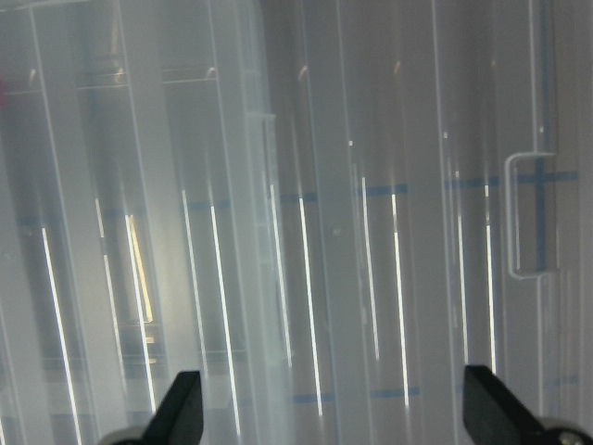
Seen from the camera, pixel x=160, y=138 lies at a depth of 0.325 m.
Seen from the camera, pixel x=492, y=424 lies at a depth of 0.123 m.
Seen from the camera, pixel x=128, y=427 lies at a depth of 0.358 m.
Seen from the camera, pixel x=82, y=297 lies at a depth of 0.345 m.
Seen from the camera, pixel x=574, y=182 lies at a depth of 0.469 m.
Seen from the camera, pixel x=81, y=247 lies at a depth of 0.340 m.
